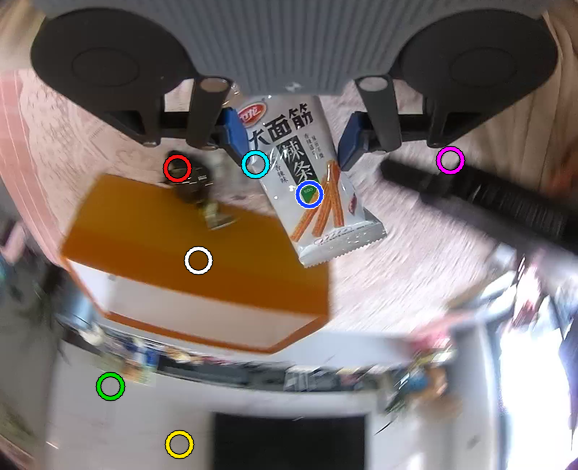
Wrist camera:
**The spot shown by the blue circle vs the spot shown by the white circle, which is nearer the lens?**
spot shown by the blue circle

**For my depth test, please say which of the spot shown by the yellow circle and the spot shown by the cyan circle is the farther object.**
spot shown by the yellow circle

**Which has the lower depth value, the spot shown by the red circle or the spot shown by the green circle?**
spot shown by the red circle

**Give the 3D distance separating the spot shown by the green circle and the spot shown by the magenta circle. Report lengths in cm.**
209.2

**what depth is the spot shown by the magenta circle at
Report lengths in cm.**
23.7

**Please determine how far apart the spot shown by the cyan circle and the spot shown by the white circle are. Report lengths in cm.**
14.3

